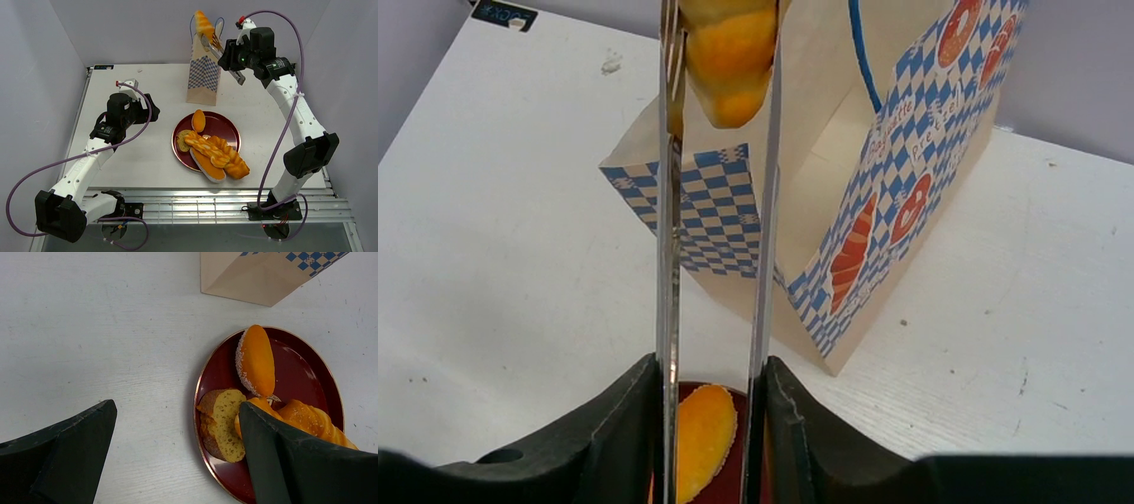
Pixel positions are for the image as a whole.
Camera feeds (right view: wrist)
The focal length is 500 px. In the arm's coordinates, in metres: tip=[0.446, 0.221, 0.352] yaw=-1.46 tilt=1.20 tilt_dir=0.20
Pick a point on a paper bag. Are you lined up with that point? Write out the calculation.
Paper bag: at (885, 191)
Going straight down, the gripper lands at: (811, 434)
Gap right in the image ≈ 0.066 m
Gap up in the image ≈ 0.119 m
Image right, in the arm's axes = (cos(yaw), sin(yaw)) = (cos(-1.46), sin(-1.46)) = (0.111, -0.994)
Image up, in the arm's axes = (-sin(yaw), cos(yaw)) = (0.994, 0.111)
Move = gap right × image right + gap up × image up = 0.066 × (0.111, -0.994) + 0.119 × (0.994, 0.111) = (0.126, -0.052) m
New position = tip + move = (0.446, 0.221) + (0.126, -0.052) = (0.572, 0.169) m
Length of the move = √(0.126² + (-0.052)²) = 0.136 m
Lined up (within 0.02 m)? 0.136 ≥ 0.02, so no
